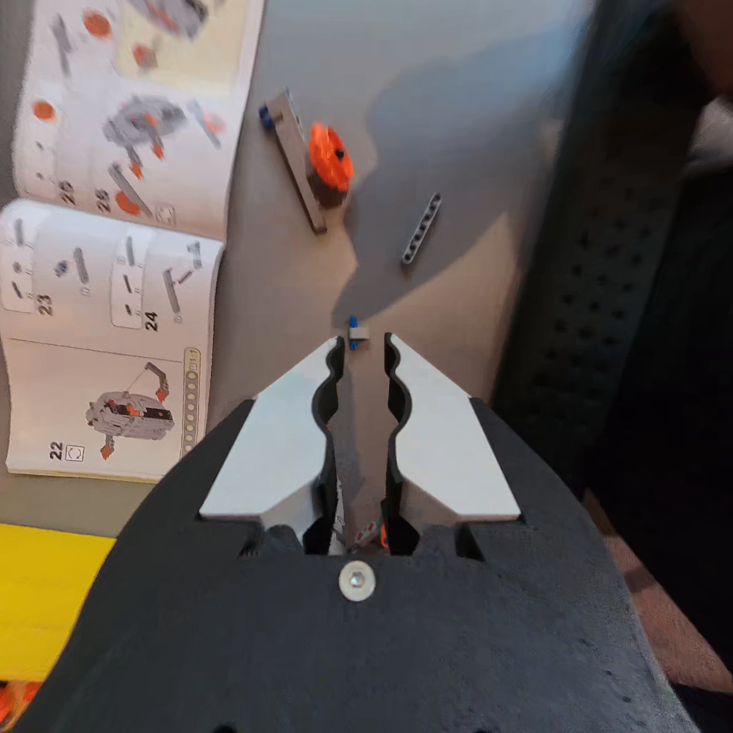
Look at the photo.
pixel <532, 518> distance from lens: 0.063 m
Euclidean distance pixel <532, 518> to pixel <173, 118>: 0.281 m
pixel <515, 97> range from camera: 0.231 m
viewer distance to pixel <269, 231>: 0.220 m
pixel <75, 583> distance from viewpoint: 0.185 m
